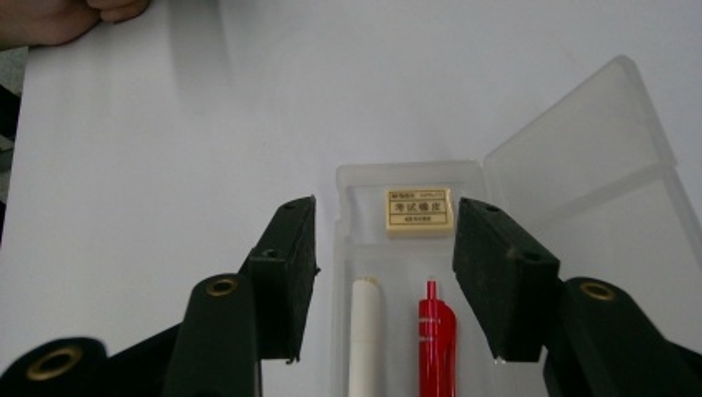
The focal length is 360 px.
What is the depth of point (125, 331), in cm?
17.7
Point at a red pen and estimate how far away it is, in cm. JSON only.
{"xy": [437, 318], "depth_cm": 15.4}
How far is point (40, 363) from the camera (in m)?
0.055
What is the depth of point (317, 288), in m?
0.176
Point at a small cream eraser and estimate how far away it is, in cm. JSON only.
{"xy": [418, 207], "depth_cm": 17.3}
